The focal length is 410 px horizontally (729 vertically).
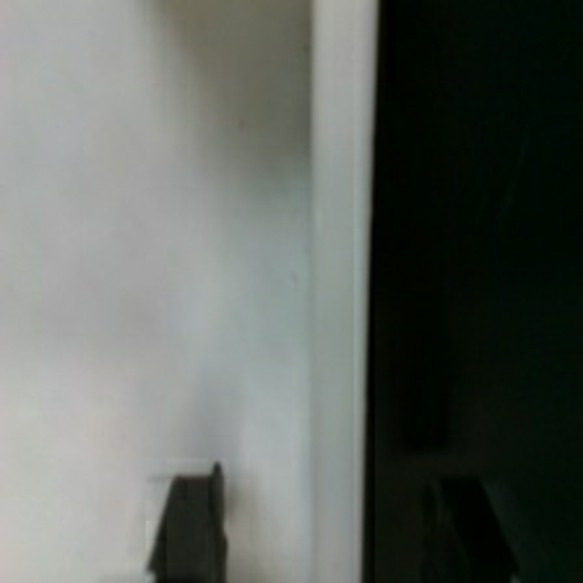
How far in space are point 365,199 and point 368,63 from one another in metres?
0.014

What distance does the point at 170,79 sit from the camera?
74mm

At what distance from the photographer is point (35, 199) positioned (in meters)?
0.078

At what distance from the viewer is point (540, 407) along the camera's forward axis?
9.1 cm

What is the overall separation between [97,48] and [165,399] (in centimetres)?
4.1

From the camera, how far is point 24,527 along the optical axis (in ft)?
0.304

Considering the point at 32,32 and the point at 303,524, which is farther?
the point at 303,524

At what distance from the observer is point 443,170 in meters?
0.080

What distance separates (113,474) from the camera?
91 mm

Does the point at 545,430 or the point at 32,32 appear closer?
the point at 32,32

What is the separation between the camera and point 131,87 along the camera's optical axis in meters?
0.074

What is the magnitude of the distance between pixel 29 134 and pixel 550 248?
10.1cm

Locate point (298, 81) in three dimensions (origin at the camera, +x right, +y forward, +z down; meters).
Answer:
(0.000, 0.075, -0.021)

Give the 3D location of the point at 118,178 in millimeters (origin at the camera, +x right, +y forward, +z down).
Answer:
(-33, 78, -12)

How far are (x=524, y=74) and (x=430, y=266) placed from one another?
1.02 inches

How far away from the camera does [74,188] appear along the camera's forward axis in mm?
78

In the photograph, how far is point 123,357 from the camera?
0.085 metres

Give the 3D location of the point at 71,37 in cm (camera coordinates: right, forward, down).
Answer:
(-3.9, 7.2, -2.5)

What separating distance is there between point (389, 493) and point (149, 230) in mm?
56

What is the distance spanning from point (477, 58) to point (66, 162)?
3.03 inches
